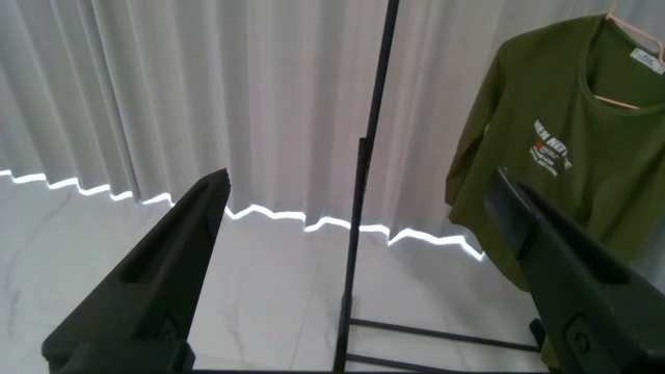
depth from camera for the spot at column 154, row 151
1.6 meters
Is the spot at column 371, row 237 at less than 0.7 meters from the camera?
No
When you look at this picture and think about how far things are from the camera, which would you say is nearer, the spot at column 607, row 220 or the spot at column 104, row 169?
The spot at column 607, row 220
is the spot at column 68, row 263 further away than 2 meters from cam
No
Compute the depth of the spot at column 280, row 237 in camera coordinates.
1.6 meters
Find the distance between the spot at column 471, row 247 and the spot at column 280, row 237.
0.9 meters
